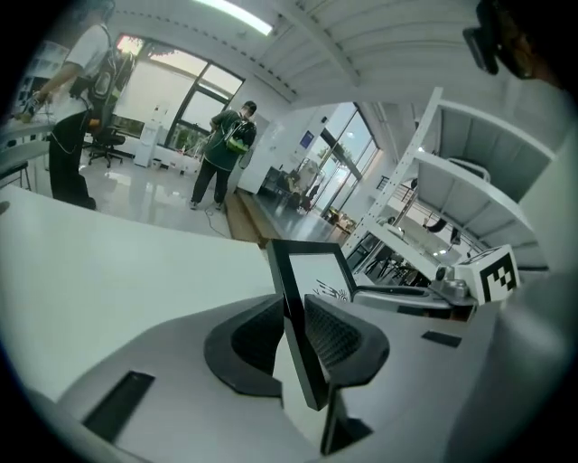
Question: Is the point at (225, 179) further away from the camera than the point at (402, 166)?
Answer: Yes.

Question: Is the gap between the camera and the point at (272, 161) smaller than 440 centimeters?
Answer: Yes.

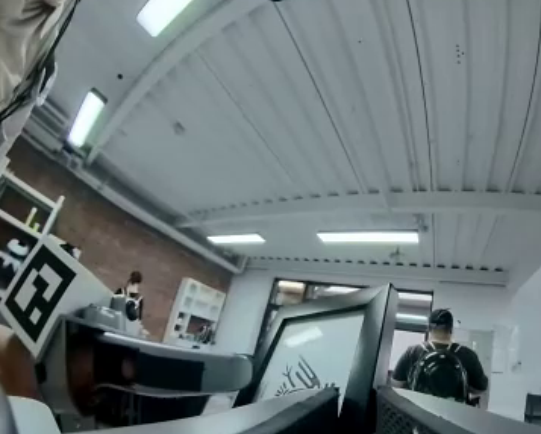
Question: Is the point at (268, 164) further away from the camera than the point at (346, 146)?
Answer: Yes.

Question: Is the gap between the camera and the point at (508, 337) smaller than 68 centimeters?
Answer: No.

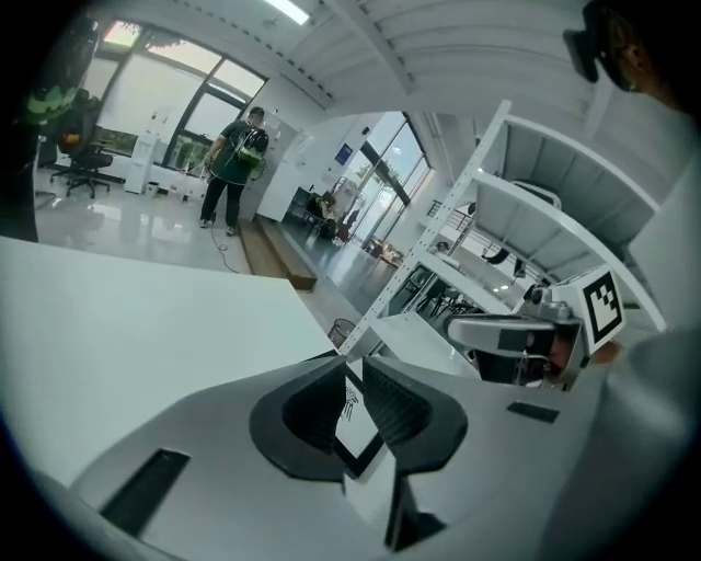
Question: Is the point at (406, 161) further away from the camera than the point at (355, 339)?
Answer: Yes.

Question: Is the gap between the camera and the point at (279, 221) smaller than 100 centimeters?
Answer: No.

